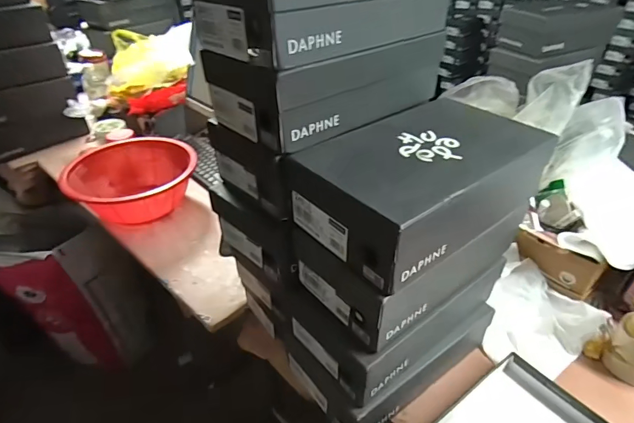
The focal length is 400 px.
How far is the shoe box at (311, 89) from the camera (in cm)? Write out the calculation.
Endpoints: (211, 104), (436, 86)
Real span ≈ 30.6 cm
Apparent span = √((436 − 211)² + (104 − 86)²) = 226 px
Depth = focal length × real span ÷ apparent span = 400 × 30.6 ÷ 226 = 54.2 cm
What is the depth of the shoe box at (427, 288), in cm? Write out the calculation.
Endpoints: (292, 236), (527, 211)
Real span ≈ 32.7 cm
Apparent span = √((527 − 292)² + (236 − 211)²) = 236 px
Depth = focal length × real span ÷ apparent span = 400 × 32.7 ÷ 236 = 55.4 cm
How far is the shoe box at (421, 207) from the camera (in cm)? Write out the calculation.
Endpoints: (306, 233), (556, 136)
Real span ≈ 33.5 cm
Apparent span = √((556 − 306)² + (233 − 136)²) = 268 px
Depth = focal length × real span ÷ apparent span = 400 × 33.5 ÷ 268 = 50.0 cm
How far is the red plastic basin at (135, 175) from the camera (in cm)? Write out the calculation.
Endpoints: (56, 180), (189, 180)
Real span ≈ 33.5 cm
Apparent span = 189 − 56 = 133 px
Depth = focal length × real span ÷ apparent span = 400 × 33.5 ÷ 133 = 100.8 cm
